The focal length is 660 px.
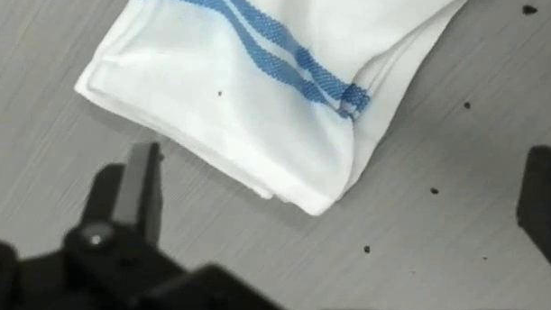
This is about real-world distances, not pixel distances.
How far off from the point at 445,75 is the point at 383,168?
0.214ft

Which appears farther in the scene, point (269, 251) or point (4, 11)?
point (269, 251)

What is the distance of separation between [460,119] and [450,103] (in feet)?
0.038

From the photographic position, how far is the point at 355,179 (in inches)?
15.25

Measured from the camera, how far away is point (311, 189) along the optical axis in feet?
1.243

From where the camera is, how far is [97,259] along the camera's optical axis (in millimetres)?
108

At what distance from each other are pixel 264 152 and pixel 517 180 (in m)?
0.142

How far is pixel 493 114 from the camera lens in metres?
0.369

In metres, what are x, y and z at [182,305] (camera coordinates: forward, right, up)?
(0.092, -0.013, -0.020)

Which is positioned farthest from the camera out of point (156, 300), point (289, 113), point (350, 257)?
point (350, 257)

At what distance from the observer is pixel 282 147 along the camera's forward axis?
37.2 cm

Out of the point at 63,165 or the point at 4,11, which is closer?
the point at 4,11

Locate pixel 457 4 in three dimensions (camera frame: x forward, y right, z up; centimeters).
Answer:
(33.5, 9.1, 7.5)

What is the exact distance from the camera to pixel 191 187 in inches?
15.56

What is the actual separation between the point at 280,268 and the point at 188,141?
106 millimetres

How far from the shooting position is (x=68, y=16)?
13.32 inches

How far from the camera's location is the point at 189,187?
1.297ft

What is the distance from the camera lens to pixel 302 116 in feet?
1.197

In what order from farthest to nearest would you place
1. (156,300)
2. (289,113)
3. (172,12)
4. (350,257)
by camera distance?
(350,257)
(289,113)
(172,12)
(156,300)

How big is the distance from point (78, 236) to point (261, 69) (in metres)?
0.248

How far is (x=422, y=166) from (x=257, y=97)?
0.103 meters

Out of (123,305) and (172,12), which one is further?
(172,12)

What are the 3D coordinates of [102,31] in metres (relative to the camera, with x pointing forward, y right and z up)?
(0.343, -0.092, 0.066)
